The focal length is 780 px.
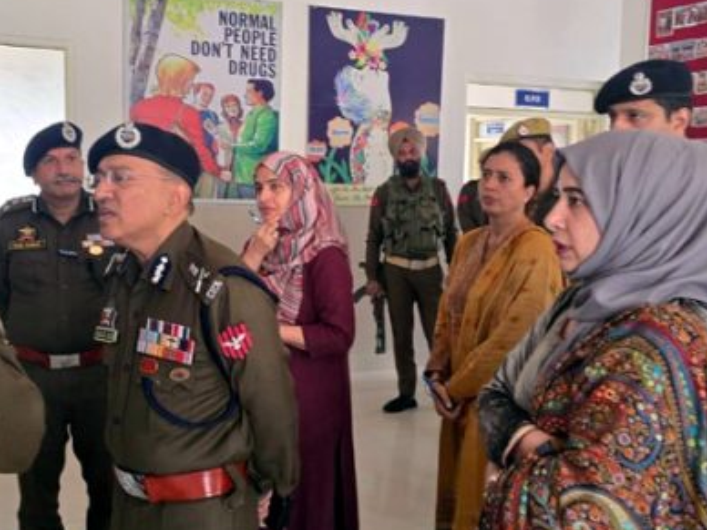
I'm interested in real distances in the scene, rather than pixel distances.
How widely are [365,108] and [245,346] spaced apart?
4.13 meters

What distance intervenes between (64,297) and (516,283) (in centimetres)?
154

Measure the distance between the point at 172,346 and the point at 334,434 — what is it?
912 millimetres

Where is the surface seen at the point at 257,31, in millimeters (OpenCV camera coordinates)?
(-632, -1528, 5130)

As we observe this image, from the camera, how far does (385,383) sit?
18.7 ft

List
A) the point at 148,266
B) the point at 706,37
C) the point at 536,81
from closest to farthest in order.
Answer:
the point at 148,266 → the point at 706,37 → the point at 536,81

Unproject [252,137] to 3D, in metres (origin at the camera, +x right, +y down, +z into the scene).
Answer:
(-0.68, -0.85, 5.20)

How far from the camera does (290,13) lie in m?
5.25

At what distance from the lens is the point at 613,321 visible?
4.37ft

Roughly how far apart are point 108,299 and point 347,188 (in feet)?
12.4

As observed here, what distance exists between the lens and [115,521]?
5.83 feet

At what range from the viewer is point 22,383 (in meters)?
1.08

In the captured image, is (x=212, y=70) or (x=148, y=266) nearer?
(x=148, y=266)

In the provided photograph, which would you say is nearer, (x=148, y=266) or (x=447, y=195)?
(x=148, y=266)

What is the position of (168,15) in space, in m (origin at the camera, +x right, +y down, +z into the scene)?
(-1.15, -1.55, 4.81)

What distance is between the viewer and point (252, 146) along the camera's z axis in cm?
520

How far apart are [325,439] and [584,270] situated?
4.08 feet

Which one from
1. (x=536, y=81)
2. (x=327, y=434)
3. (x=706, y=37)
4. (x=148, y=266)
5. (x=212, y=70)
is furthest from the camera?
(x=536, y=81)

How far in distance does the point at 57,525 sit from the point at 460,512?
1.40 meters

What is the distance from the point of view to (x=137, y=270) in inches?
72.6

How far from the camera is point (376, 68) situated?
5584 millimetres

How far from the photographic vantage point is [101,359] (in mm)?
2706
